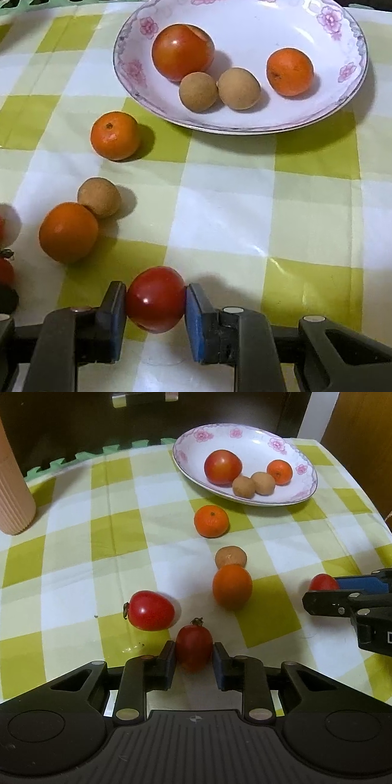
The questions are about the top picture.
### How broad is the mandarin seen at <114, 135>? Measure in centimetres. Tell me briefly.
Measured across, the mandarin seen at <114, 135> comes to 3.3 cm.

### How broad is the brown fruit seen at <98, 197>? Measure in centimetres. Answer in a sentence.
Measured across, the brown fruit seen at <98, 197> comes to 2.8 cm.

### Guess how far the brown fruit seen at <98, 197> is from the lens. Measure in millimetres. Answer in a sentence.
In this image, the depth of the brown fruit seen at <98, 197> is roughly 216 mm.

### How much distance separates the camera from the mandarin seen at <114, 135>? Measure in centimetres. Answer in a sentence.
The z-distance from the camera to the mandarin seen at <114, 135> is 23.5 cm.

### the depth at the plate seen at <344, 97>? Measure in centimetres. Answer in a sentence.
From where the picture was taken, the plate seen at <344, 97> is about 19.9 cm away.

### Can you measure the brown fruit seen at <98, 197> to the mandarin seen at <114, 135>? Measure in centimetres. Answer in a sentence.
The mandarin seen at <114, 135> lies at a distance from the brown fruit seen at <98, 197> of about 4.4 cm.

